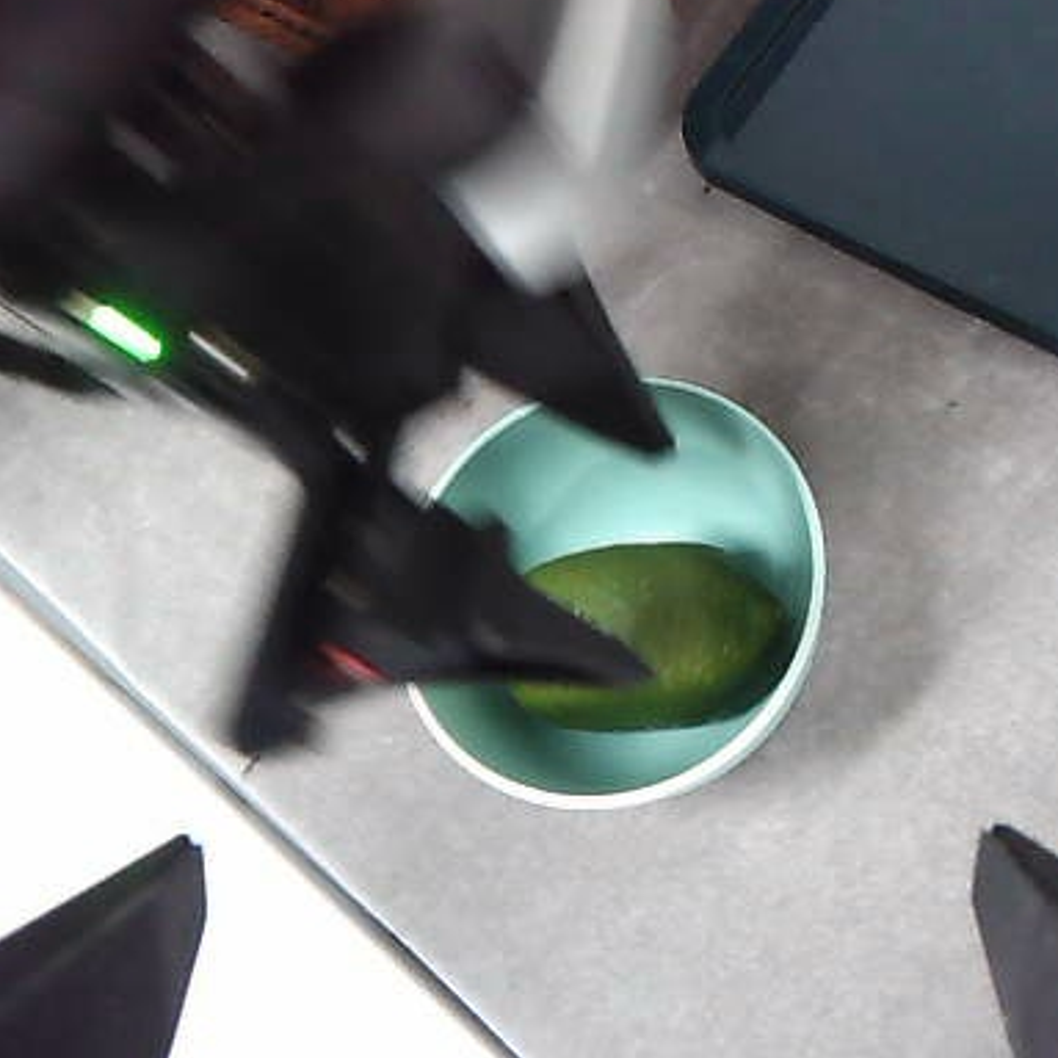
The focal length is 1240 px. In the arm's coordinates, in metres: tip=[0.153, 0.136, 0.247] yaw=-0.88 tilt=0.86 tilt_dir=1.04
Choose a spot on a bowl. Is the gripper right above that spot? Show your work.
Bowl: at (749, 506)
Going straight down, the gripper lands at: (914, 1032)
Error right in the picture ~ -0.030 m
Error up in the picture ~ 0.141 m
Picture right, in the arm's axes = (cos(yaw), sin(yaw)) = (cos(-0.88), sin(-0.88)) = (0.637, -0.771)
Picture up, in the arm's axes = (-sin(yaw), cos(yaw)) = (0.771, 0.637)
Move = error right * picture right + error up * picture up = -0.030 * (0.637, -0.771) + 0.141 * (0.771, 0.637) = (0.090, 0.113) m
New position = tip + move = (0.153, 0.136) + (0.090, 0.113) = (0.243, 0.249) m
Length of the move = sqrt(0.090**2 + 0.113**2) = 0.144 m
Lined up (within 0.02 m)? 0.144 >= 0.02, so no
